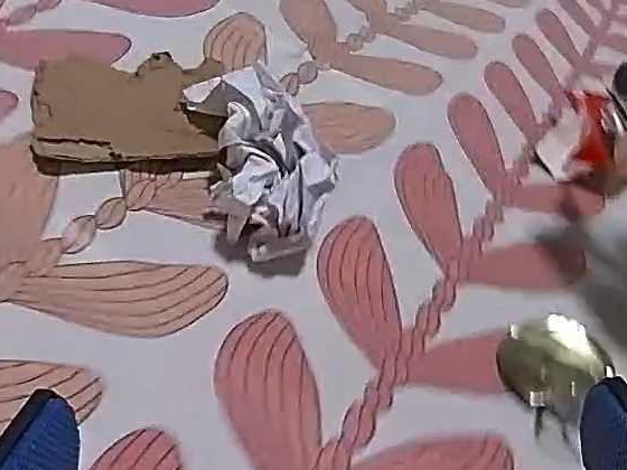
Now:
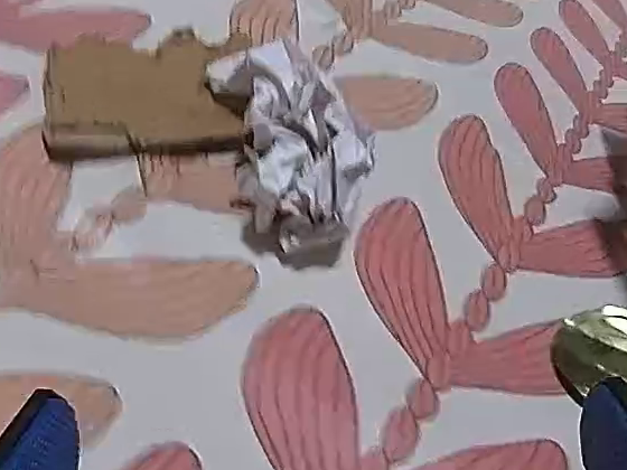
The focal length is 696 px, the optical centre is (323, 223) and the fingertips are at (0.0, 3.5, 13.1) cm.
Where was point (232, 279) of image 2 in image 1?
[205, 283]
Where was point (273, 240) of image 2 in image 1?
[243, 249]
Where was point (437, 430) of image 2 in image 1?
[392, 422]
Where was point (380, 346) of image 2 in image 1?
[339, 347]
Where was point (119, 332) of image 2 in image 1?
[104, 328]
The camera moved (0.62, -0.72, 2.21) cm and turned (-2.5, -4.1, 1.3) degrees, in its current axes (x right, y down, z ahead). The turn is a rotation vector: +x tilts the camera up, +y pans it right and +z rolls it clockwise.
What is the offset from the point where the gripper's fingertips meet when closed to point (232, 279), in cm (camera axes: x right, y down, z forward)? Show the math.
Match in image 1: (205, 283)
Lens distortion: small
With the camera's turn undone = (205, 283) rotated by (2.5, 4.1, -1.3) degrees = (257, 254)
Shift in x = 257 - 232 = 25 px
Pixels from centre = 257 - 323 = -66 px
Depth = (focal length * move right - pixels from centre * move ahead) / shift = (696 * 0.62 - (-66) * 2.21) / 25 = (431.52 - (-145.86)) / 25 = 577.38 / 25 = 23.1 cm
Right of the camera = (x - centre x) * depth / focal length = (232 - 323) * 23.1 / 696 = -3.0 cm
Down from the camera = (y - centre y) * depth / focal length = (279 - 223) * 23.1 / 696 = 1.9 cm
From the fingertips = (right, down, depth) - fingertips = (-3.0, 1.9, 23.1) - (0.0, 3.5, 13.1) = (-3.0, -1.6, 10.0) cm
Between the fingers? no
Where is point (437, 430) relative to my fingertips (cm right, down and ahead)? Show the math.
Match in image 1: (392, 422)
Lens distortion: small
With the camera's turn undone = (392, 422) rotated by (2.5, 4.1, -1.3) degrees = (446, 389)
Shift in y = 389 - 430 = -41 px
Pixels from centre = 389 - 223 = 166 px
Depth = (focal length * move down - pixels from centre * move ahead) / shift = (696 * (-0.72) - 166 * 2.21) / (-41) = (-501.12 - 366.86) / (-41) = -867.98 / (-41) = 21.2 cm
Right of the camera: about 3.6 cm
Down from the camera: about 6.6 cm
From the fingertips = (right, down, depth) - fingertips = (3.6, 6.6, 21.2) - (0.0, 3.5, 13.1) = (3.6, 3.1, 8.1) cm
Between the fingers? no
